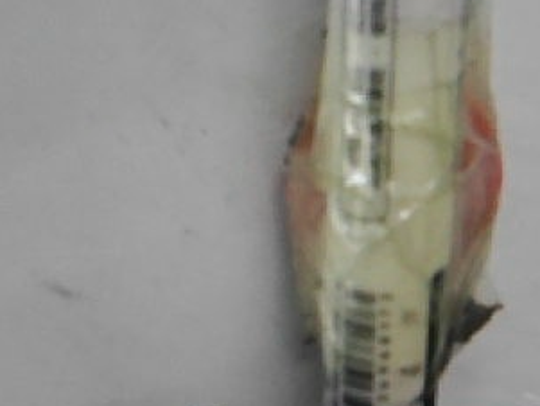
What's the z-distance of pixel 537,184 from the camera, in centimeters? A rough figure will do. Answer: about 13 centimeters
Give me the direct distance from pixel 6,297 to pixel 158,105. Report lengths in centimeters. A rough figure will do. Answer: about 3 centimeters
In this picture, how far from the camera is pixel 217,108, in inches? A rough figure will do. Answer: about 5 inches
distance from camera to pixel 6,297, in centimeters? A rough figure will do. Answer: about 13 centimeters
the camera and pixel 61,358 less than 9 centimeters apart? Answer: no
